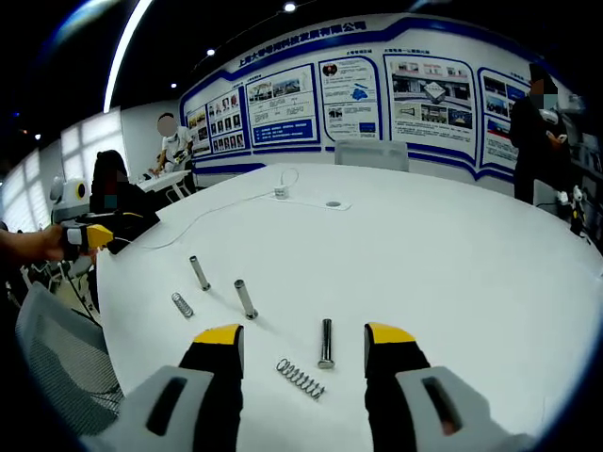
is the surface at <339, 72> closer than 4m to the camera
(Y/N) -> Y
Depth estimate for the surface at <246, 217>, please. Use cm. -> ~51.4cm
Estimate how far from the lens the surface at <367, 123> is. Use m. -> ~1.809m
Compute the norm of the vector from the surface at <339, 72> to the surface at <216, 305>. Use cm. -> ~238.2cm
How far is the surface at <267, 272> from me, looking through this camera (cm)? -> ~30.6cm
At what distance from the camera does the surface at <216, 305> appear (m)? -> ~0.247m
